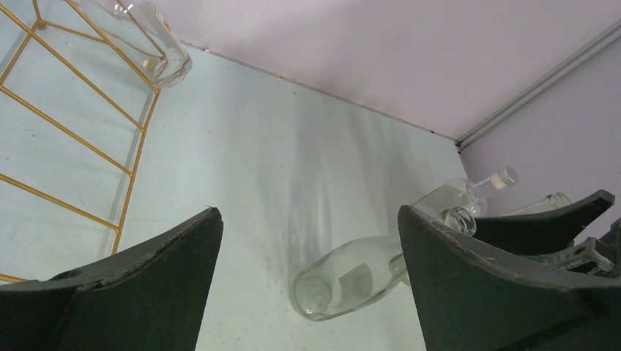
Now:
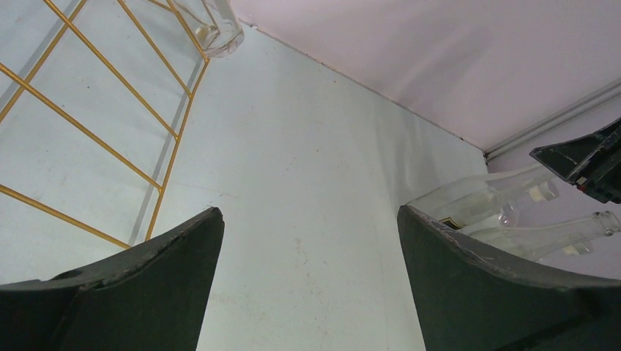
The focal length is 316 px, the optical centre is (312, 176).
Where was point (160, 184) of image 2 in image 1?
[117, 224]
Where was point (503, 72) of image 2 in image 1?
[459, 63]
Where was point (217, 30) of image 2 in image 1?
[165, 59]
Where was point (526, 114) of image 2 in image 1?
[489, 100]
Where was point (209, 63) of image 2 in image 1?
[160, 93]
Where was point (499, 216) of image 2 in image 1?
[468, 207]
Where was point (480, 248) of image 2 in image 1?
on the gripper
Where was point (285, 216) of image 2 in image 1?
[252, 237]
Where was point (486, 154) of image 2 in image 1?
[459, 143]
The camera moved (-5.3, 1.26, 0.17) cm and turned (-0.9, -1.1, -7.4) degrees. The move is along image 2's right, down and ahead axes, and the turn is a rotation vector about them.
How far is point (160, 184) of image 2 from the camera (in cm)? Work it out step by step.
In image 1: (117, 224)
Lens distortion: small
Without the rotation = (117, 224) rotated by (0.9, 1.1, 7.4) degrees = (121, 194)
Disparity in x = 121 − 160 = -39 px
Pixels from centre = 121 − 312 = -191 px
Depth = (focal length × move right − pixels from centre × move ahead) / disparity = (316 × (-5.3) − (-191) × 0.17) / (-39) = (-1674.8 − (-32.47)) / (-39) = -1642.33 / (-39) = 42.1 cm
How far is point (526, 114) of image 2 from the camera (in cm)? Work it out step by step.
In image 1: (489, 100)
Lens distortion: small
Without the rotation = (489, 100) rotated by (0.9, 1.1, 7.4) degrees = (506, 118)
Disparity in x = 506 − 526 = -20 px
Pixels from centre = 506 − 312 = 194 px
Depth = (focal length × move right − pixels from centre × move ahead) / disparity = (316 × (-5.3) − 194 × 0.17) / (-20) = (-1674.8 − 32.98) / (-20) = -1707.78 / (-20) = 85.4 cm
